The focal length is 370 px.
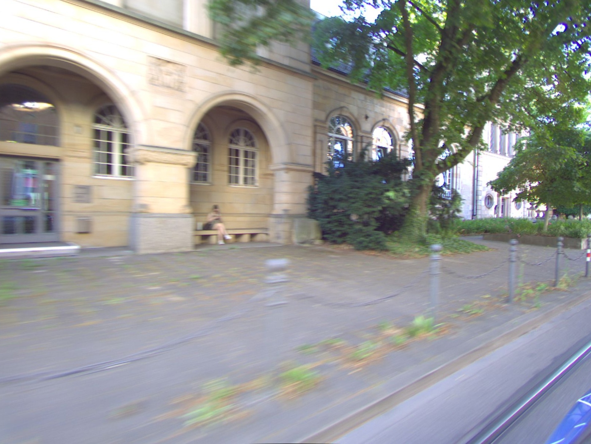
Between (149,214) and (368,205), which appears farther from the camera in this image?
(368,205)

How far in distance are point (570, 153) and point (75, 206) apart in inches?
739

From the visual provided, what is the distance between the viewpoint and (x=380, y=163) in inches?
484

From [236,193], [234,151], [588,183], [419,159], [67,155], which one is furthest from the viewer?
[588,183]

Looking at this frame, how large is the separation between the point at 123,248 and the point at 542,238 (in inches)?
724

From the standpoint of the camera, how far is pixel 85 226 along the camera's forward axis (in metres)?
10.7

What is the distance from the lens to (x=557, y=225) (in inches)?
775

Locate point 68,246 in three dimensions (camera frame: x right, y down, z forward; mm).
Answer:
(-5887, 616, 9502)

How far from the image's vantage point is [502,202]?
3153 cm

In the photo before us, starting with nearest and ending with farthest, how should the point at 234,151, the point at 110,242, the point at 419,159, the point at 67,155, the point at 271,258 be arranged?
the point at 271,258, the point at 67,155, the point at 110,242, the point at 419,159, the point at 234,151

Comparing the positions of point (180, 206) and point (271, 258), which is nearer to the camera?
point (271, 258)

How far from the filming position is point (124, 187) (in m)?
11.5

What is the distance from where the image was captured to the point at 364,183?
37.8 ft

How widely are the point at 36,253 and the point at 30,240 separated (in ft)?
5.08

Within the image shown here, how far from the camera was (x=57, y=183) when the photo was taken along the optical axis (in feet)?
34.7

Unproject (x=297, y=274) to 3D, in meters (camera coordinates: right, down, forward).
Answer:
(0.04, 1.04, 7.54)

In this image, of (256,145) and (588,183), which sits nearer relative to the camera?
(256,145)

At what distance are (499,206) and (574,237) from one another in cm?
1156

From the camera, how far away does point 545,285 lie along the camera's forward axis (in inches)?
281

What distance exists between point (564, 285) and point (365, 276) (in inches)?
151

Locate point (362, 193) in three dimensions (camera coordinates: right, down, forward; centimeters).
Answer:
(203, -83, 1099)

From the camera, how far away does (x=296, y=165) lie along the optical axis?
1306 cm

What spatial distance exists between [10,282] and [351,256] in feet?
24.9
